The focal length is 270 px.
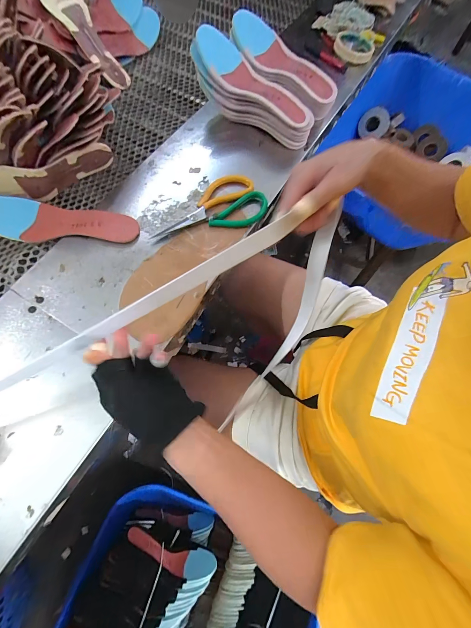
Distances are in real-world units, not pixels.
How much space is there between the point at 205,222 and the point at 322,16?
66.6 cm

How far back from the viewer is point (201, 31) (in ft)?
1.363

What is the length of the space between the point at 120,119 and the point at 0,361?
489mm

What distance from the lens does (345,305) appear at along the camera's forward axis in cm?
48.1

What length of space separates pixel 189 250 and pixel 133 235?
90 millimetres

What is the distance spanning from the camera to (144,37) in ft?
2.175

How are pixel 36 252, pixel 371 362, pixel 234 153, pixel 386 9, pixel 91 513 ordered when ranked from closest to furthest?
pixel 371 362, pixel 36 252, pixel 234 153, pixel 386 9, pixel 91 513

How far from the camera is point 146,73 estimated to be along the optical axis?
58.9 cm

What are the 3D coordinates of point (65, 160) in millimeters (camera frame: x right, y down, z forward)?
(-277, -250, 435)

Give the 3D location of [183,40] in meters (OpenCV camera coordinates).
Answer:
(-0.124, -0.649, 0.634)

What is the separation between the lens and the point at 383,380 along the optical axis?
224 mm

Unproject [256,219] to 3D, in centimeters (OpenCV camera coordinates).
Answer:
(3.3, -15.1, 42.9)

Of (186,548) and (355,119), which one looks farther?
(355,119)

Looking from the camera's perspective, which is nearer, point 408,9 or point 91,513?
point 408,9

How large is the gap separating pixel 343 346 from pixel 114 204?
43.1 centimetres

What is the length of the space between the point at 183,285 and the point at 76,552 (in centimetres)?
105.8

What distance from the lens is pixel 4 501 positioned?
0.293 m

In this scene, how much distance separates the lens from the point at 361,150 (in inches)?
11.07

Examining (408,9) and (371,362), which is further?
(408,9)

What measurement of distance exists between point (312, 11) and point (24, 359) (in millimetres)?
968

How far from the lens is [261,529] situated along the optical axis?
0.240 metres

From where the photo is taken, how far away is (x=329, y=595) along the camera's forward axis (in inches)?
8.16

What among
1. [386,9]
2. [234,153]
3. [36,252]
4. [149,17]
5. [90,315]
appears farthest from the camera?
[386,9]
